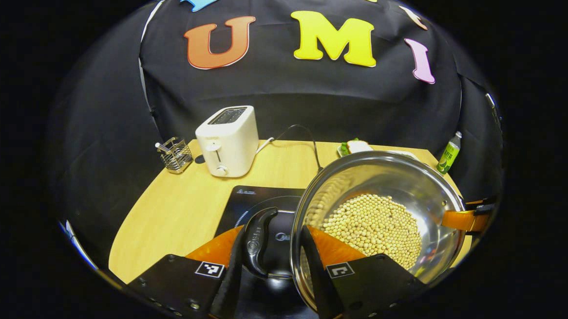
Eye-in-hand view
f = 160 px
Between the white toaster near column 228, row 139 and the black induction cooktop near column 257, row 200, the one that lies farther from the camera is the white toaster.
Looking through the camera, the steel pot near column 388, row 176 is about 20.7 centimetres away.
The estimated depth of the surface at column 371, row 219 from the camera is 18.5 centimetres.
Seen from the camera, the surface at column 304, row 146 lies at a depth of 55.2 centimetres.
